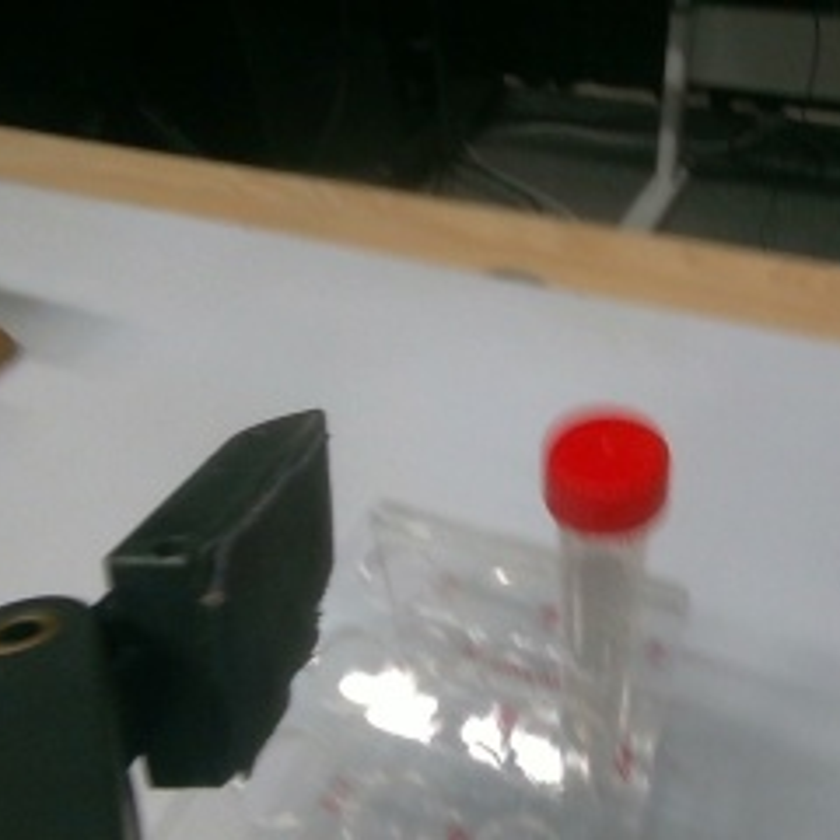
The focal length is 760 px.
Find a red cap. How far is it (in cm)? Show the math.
Position in the image: (607, 446)
Edges: (547, 472), (666, 472)
Apparent span = 666 - 547 = 119 px
Actual span ≈ 1.9 cm
Depth = focal length * actual span / apparent span = 760 * 1.9 / 119 = 12.1 cm
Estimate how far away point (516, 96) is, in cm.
217.2
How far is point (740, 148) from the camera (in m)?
1.86
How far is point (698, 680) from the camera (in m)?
0.23
